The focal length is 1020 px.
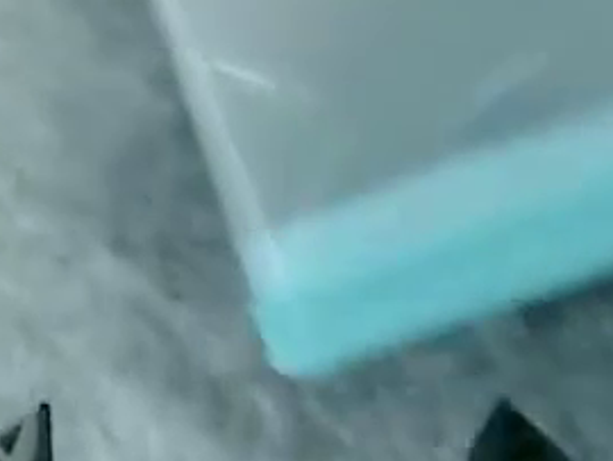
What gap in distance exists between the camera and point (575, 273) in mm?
143

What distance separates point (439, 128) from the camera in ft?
0.478

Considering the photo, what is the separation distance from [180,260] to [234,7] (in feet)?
0.121

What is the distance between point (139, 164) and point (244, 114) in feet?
0.057

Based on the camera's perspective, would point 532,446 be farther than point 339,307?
No

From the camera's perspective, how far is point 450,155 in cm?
14.6

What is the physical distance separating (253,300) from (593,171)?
0.049 m

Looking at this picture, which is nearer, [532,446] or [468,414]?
[532,446]

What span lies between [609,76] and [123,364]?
7.8 cm

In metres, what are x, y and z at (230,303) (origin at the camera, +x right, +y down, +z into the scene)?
(-0.011, 0.011, 0.152)

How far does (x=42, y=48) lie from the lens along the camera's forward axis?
0.153 metres

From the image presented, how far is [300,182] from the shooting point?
5.85 inches

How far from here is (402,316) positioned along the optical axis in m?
0.145

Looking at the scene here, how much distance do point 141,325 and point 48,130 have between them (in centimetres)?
3.3

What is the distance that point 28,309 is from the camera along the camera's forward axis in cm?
15.6

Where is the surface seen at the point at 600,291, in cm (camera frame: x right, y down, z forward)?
(3.9, 0.8, 14.4)

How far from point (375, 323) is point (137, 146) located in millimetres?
43

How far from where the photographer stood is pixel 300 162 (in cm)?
14.8

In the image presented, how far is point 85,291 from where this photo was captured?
155 mm

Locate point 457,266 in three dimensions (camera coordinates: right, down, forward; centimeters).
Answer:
(2.0, 0.5, 14.4)

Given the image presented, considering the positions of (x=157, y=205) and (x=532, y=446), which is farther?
(x=157, y=205)
